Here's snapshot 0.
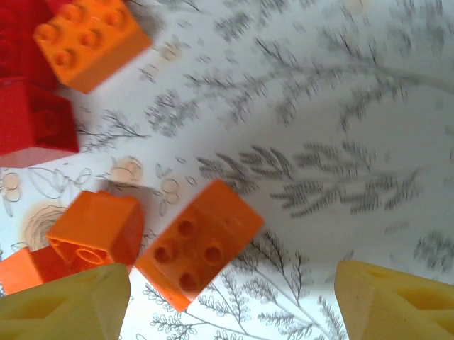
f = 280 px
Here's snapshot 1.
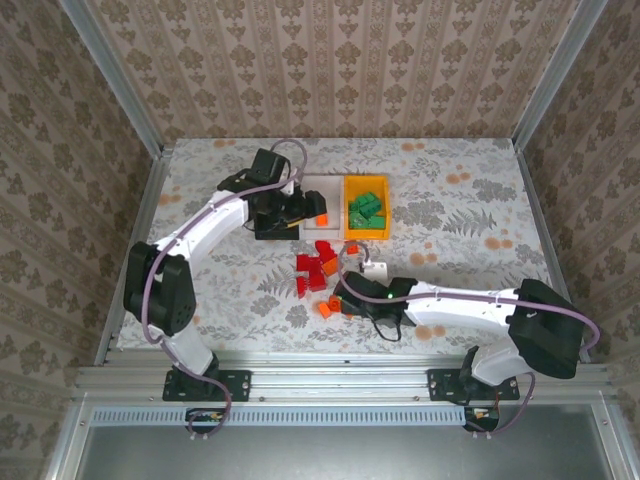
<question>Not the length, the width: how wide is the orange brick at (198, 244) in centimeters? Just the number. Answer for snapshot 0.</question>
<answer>3.0</answer>
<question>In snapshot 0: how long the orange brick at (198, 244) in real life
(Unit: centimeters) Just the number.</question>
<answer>5.8</answer>
